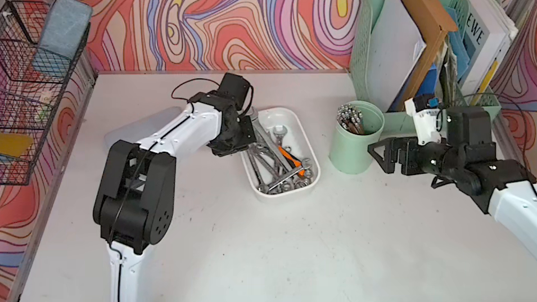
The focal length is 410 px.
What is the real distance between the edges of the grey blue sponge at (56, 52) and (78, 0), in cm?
11.3
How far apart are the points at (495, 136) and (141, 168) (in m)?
0.93
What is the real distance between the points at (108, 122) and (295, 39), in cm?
56.9
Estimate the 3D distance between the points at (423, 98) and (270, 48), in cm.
56.3
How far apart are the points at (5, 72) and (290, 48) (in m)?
0.71
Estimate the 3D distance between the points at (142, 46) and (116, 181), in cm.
71.6
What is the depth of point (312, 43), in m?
1.20
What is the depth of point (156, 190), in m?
0.54
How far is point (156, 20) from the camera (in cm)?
112.7
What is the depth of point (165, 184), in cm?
54.1
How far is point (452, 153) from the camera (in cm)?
68.9
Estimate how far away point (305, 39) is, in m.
1.19
